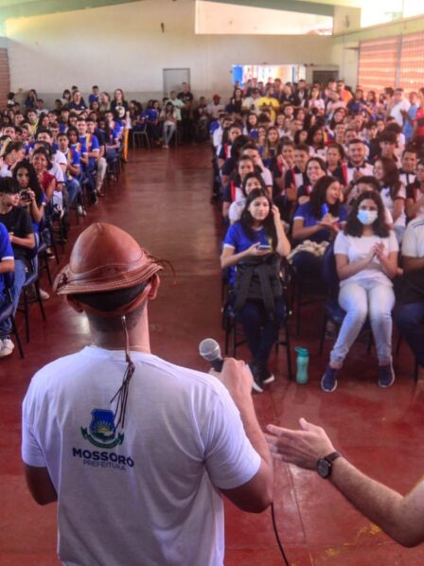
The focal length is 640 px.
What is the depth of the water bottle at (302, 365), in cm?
466.4
